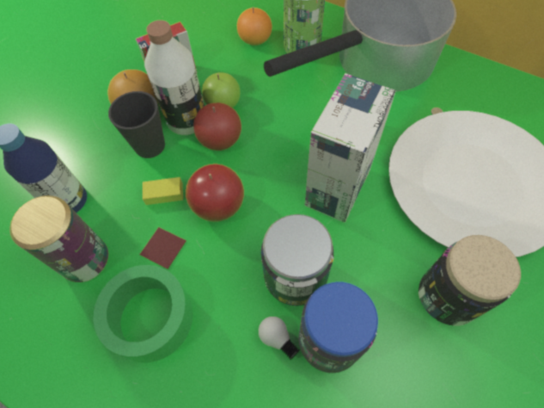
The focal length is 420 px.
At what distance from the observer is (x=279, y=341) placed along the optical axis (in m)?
0.479

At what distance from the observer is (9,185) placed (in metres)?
0.624

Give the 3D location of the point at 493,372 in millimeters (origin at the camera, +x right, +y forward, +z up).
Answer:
(257, 483, -195)

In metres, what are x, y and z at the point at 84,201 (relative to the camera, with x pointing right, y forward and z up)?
(-0.272, 0.603, 0.003)

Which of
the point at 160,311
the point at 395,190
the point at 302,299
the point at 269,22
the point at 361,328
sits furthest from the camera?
the point at 269,22

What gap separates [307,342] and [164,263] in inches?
9.26

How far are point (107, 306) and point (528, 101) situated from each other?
695 millimetres

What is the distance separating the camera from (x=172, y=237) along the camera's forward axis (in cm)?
57.3

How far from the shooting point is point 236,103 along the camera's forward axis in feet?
2.258

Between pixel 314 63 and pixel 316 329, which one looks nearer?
pixel 316 329

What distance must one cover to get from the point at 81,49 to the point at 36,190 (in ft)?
1.167

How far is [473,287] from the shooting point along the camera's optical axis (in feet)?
1.367

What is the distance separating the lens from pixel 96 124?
67.5cm

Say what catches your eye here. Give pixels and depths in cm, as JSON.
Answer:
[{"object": "box", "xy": [345, 145], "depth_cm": 43.8}, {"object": "block", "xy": [162, 191], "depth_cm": 59.0}, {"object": "pot", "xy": [388, 27], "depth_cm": 75.9}, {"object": "jar", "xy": [469, 280], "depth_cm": 42.1}]

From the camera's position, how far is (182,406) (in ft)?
1.557

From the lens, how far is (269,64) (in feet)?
1.831

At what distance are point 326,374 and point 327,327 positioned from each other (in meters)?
0.124

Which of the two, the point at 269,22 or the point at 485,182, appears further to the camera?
the point at 269,22
